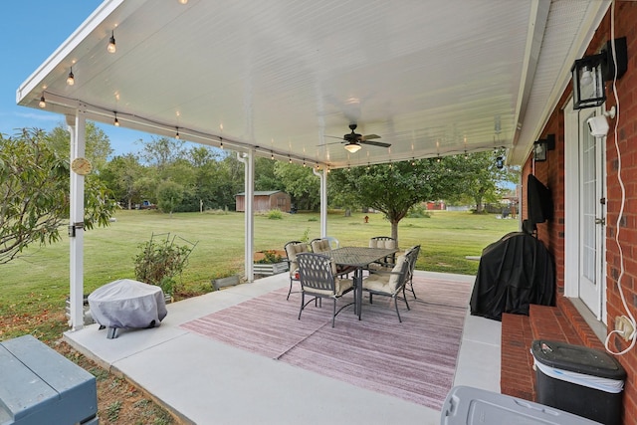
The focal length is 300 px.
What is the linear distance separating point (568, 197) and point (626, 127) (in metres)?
1.80

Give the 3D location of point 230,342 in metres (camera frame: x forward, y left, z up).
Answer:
(3.28, 0.95, -1.41)

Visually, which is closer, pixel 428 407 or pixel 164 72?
pixel 428 407

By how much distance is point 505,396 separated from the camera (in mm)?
1503

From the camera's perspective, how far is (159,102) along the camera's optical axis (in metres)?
3.68

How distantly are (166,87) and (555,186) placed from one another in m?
4.39

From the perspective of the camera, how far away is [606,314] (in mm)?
2025

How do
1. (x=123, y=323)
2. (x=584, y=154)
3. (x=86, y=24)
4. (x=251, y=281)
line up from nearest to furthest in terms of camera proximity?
(x=86, y=24) < (x=584, y=154) < (x=123, y=323) < (x=251, y=281)

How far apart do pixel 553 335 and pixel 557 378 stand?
1.10m

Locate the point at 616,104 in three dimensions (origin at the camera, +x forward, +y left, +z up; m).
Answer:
(1.59, -1.56, 0.57)

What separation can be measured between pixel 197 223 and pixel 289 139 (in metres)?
4.13

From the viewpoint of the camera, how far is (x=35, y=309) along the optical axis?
4359 millimetres

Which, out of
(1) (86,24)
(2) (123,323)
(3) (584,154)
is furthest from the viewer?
(2) (123,323)

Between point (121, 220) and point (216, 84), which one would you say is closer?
point (216, 84)

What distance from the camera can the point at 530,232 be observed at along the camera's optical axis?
3945 mm

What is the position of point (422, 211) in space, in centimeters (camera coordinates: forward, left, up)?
(1170, -402, 4)

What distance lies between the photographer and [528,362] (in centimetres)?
247

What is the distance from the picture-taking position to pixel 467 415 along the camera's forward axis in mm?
1393

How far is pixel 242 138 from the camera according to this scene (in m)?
5.55

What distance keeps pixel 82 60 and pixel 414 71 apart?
296cm

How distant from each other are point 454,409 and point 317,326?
2.44 m

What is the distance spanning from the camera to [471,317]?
4020 millimetres

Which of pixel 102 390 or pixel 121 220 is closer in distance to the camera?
pixel 102 390
